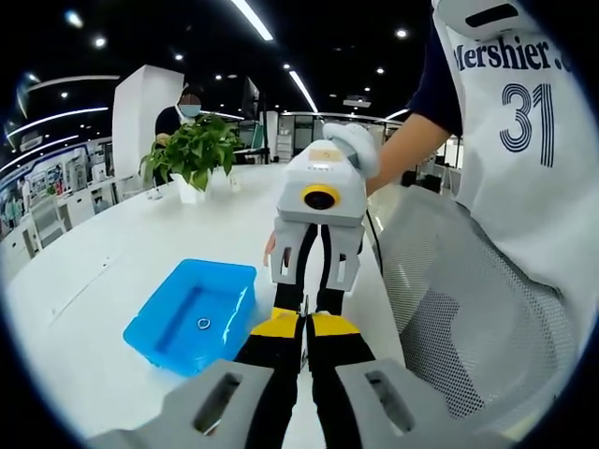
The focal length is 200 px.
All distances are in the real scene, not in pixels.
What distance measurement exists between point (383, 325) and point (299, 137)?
19.319 ft

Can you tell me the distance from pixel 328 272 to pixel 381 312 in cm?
14.7

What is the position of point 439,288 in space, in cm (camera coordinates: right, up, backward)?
(21.6, -9.8, -24.6)

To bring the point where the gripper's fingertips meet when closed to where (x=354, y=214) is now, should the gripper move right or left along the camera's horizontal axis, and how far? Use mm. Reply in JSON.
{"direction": "right", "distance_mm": 39}

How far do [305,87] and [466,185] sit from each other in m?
5.169

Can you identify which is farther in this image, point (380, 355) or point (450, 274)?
point (450, 274)

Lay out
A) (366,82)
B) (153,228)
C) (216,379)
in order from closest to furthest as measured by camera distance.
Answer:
(216,379) → (153,228) → (366,82)

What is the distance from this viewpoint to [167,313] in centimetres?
19.7

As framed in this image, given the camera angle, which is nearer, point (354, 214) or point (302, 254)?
point (354, 214)

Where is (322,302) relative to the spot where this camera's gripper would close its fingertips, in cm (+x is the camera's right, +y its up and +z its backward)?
(1.3, -0.4, -3.9)

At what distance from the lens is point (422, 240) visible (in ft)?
1.020

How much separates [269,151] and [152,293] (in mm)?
1874

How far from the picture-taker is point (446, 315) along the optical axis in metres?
0.208

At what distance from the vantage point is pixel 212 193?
0.832m

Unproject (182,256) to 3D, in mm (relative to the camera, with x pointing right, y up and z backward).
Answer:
(-250, -64, -357)

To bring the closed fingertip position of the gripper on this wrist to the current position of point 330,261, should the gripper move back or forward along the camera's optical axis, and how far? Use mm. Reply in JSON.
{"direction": "forward", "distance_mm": 53}

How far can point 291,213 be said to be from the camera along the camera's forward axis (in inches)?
6.54

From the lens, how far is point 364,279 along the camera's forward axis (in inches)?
12.59

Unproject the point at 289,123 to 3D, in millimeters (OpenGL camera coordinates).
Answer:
(-378, 3060, -5280)

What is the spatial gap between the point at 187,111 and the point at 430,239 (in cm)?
166.2

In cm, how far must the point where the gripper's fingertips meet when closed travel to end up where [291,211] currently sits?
8.7

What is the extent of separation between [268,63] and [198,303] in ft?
13.916

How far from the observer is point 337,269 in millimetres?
165

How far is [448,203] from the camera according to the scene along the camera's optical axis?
271mm

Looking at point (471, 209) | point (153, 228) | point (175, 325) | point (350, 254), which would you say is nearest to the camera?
point (350, 254)

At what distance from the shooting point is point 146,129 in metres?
2.063

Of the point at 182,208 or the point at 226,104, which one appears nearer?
the point at 182,208
